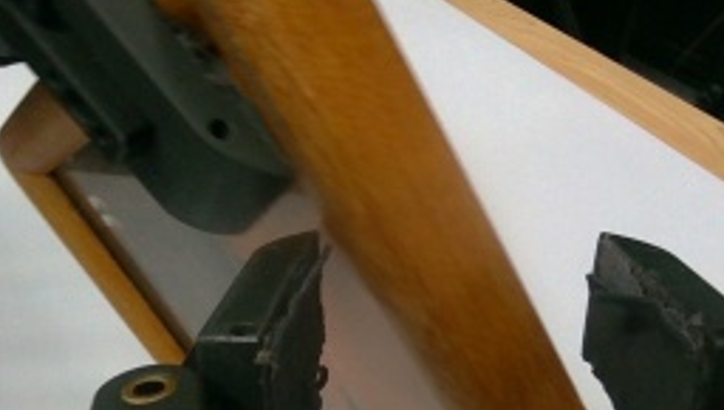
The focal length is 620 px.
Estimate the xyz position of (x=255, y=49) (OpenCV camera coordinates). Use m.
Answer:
(-0.014, -0.020, 0.083)

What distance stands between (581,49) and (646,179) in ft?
0.691

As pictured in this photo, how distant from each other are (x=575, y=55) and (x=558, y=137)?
0.526ft

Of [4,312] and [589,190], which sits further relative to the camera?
[589,190]

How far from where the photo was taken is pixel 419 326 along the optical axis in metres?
0.091

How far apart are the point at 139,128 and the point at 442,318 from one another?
0.159 feet

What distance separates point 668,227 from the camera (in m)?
0.329

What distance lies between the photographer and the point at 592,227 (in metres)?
0.332

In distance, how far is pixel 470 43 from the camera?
0.504m

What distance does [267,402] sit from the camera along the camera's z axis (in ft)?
0.220

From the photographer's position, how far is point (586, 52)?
52.8 centimetres

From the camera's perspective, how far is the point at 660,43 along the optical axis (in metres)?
1.543

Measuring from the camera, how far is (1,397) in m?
0.263

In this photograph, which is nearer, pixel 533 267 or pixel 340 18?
pixel 340 18

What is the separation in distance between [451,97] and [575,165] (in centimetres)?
10.7

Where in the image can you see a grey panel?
(199, 247)

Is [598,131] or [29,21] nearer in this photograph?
[29,21]

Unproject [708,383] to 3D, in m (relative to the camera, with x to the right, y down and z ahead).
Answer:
(0.038, 0.019, 0.063)
